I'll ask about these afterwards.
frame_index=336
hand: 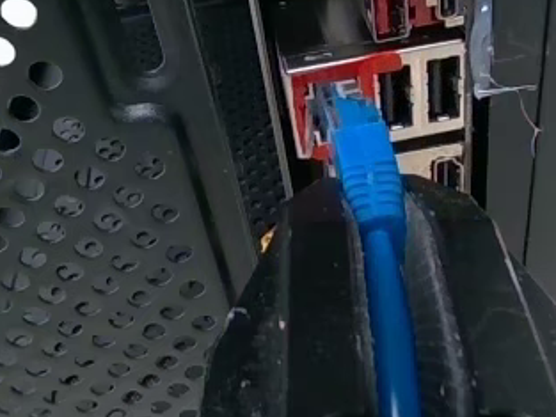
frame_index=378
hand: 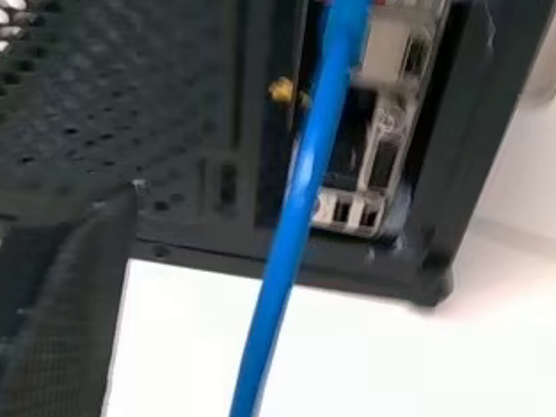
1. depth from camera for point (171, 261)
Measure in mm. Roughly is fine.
252 mm.
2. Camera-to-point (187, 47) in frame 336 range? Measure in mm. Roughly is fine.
111 mm.
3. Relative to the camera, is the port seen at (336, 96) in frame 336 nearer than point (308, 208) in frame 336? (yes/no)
No.
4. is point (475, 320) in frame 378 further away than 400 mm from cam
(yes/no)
No.
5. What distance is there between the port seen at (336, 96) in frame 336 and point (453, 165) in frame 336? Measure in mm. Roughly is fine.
30 mm.
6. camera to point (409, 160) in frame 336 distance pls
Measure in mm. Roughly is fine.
133 mm.
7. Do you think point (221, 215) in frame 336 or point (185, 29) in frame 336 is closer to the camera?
Point (185, 29) in frame 336.
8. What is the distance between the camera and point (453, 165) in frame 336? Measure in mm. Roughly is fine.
135 mm.
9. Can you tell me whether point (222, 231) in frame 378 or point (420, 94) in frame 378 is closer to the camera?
Point (420, 94) in frame 378.
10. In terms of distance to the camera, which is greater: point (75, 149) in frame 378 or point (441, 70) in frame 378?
Point (75, 149) in frame 378.
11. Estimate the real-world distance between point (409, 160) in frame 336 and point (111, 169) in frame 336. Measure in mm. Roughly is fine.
55 mm.
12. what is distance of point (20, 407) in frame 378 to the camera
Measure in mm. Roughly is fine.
65 mm.
